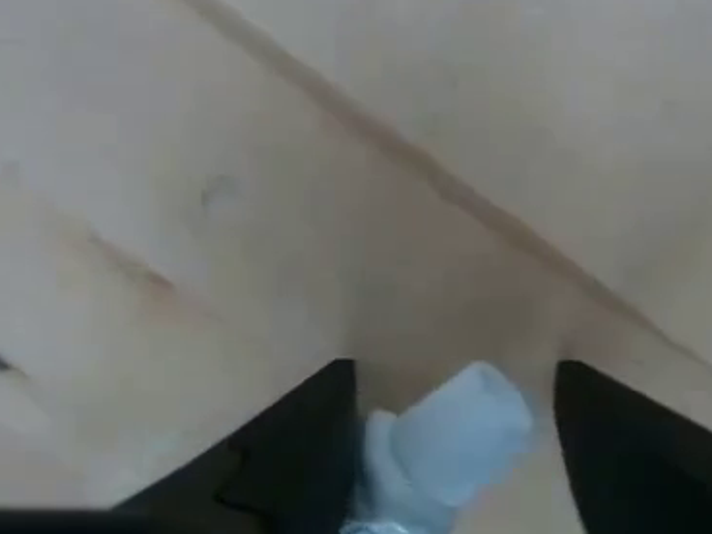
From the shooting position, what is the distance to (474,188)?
0.097 meters

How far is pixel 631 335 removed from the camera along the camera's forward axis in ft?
0.329

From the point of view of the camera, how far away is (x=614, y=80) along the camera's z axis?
0.292 feet

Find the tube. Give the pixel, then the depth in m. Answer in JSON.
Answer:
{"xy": [432, 453], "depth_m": 0.099}

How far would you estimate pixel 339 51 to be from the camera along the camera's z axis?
0.093 meters

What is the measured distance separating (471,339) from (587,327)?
0.75 inches

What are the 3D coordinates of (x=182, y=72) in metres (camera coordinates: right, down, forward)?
(-0.026, -0.029, 0.097)

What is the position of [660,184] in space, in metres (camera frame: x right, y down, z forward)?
(0.046, -0.012, 0.092)

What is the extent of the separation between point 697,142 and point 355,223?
0.174 feet

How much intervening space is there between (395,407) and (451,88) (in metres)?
0.055

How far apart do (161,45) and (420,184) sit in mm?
44

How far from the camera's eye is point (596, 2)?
86mm

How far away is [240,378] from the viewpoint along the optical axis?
0.112 meters

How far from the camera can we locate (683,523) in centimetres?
6.4

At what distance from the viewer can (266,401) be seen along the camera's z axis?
0.113m

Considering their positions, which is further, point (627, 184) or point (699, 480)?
point (627, 184)

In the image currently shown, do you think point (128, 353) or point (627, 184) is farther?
point (128, 353)

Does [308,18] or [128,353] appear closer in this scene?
[308,18]
